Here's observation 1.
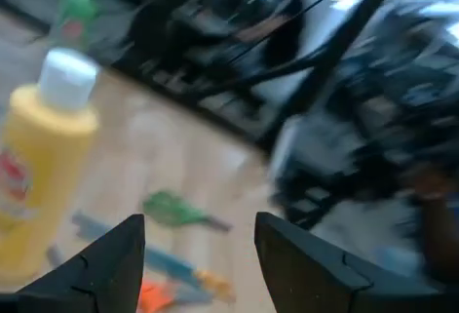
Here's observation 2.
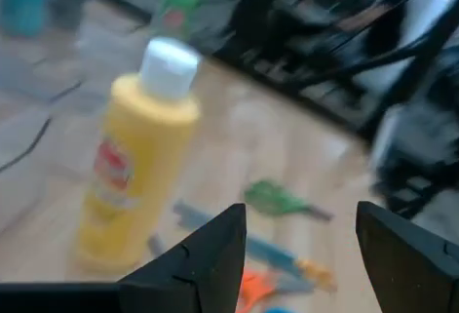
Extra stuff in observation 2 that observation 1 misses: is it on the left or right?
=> left
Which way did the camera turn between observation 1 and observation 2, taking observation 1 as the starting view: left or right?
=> left
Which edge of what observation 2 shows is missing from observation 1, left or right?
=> left
